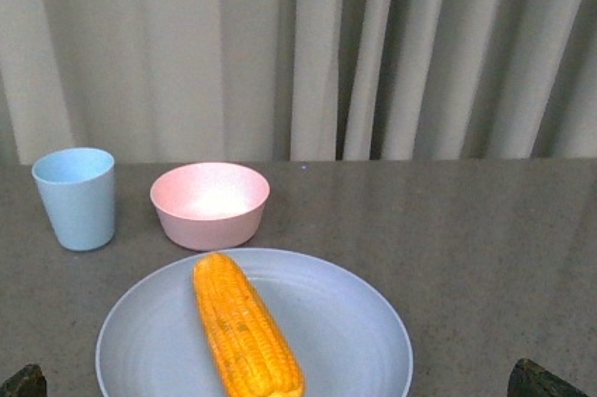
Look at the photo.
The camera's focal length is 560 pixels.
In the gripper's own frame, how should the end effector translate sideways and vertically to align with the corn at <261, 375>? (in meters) Right 0.012 meters, down 0.173 meters.
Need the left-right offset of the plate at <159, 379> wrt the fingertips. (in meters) Left 0.059 meters.
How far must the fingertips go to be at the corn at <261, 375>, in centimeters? Approx. 25.7 centimeters.
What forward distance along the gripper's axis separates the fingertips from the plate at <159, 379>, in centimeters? Approx. 22.5 centimeters.
